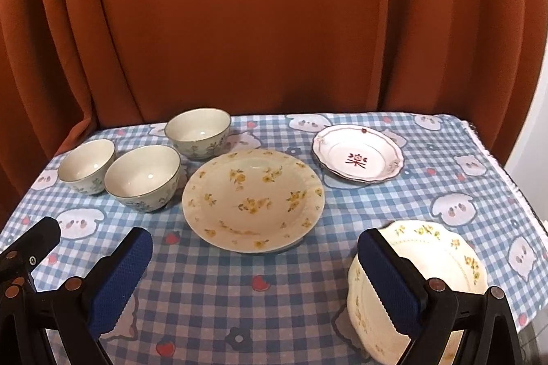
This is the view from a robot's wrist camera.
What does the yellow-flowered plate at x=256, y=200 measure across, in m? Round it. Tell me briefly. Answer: Approximately 0.20 m.
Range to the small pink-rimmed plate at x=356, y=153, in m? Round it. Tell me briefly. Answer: 0.46 m from the camera.
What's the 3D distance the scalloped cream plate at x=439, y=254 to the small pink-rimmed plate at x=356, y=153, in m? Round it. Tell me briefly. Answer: Close to 0.25 m.
